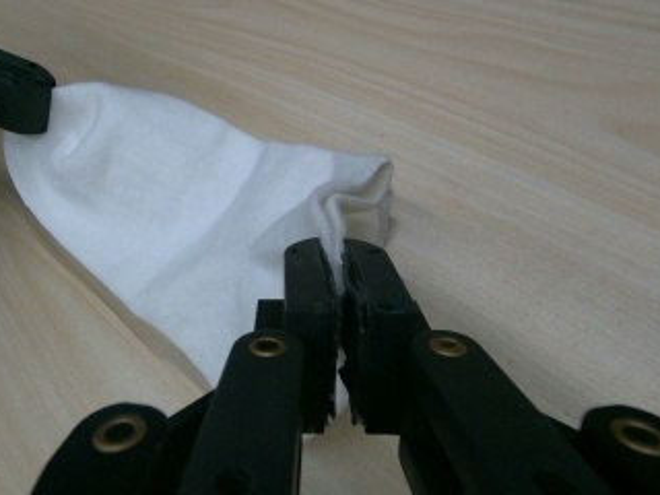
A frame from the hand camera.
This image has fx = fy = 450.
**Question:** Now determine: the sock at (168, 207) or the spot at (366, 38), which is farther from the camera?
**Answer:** the spot at (366, 38)

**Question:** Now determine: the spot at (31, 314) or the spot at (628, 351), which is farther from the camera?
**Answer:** the spot at (31, 314)

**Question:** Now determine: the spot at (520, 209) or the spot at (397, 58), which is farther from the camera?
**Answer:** the spot at (397, 58)

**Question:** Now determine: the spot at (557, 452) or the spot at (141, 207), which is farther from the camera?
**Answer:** the spot at (141, 207)

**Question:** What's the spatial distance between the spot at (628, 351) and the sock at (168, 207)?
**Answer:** 0.158 m

